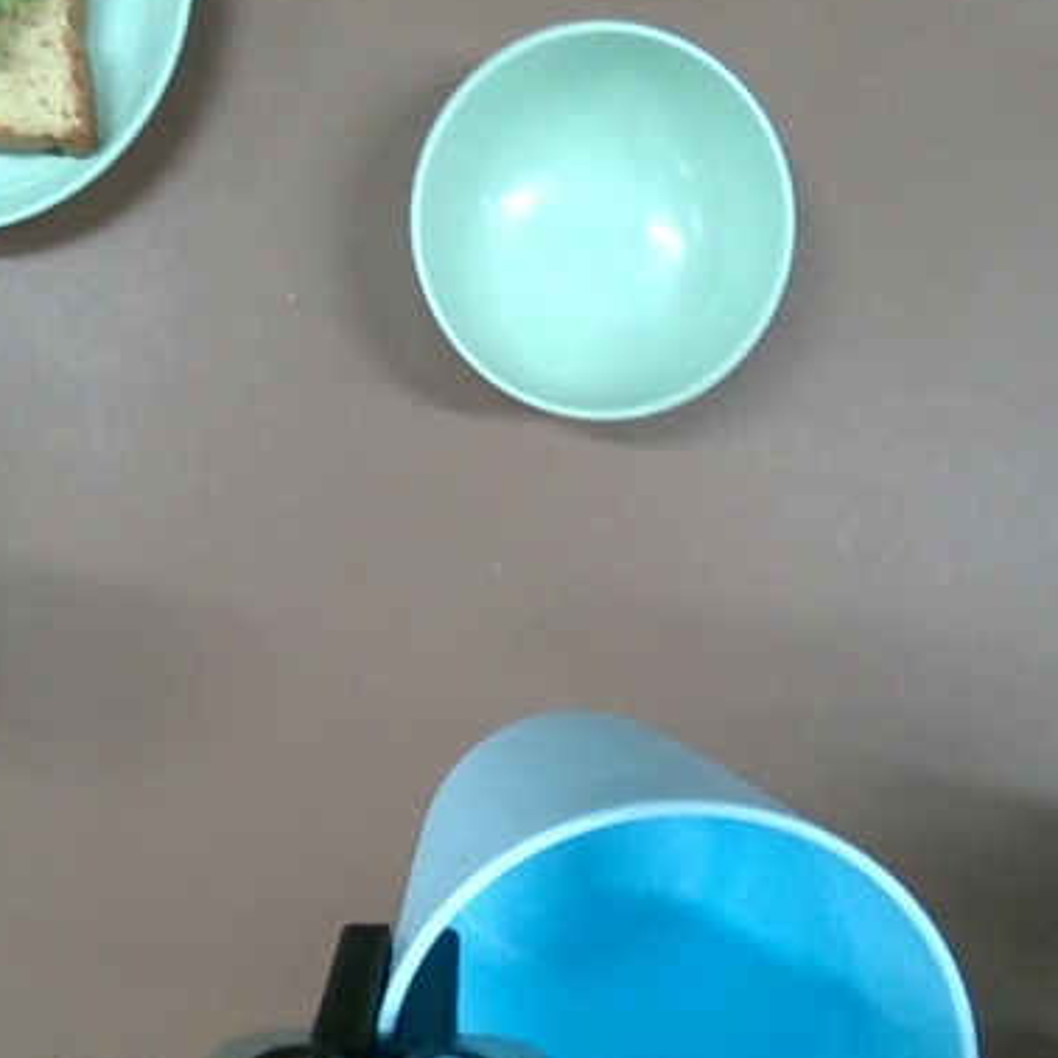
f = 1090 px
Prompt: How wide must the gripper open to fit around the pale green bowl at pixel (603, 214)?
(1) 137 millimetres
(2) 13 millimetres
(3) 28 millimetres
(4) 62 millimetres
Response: (1)

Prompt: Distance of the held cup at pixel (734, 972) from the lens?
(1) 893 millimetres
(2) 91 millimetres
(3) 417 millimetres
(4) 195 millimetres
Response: (4)

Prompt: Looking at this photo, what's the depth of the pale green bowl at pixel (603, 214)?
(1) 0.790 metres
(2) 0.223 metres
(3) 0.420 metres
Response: (3)

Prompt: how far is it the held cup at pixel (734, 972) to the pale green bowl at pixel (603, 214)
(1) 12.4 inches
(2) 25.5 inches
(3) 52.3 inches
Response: (1)

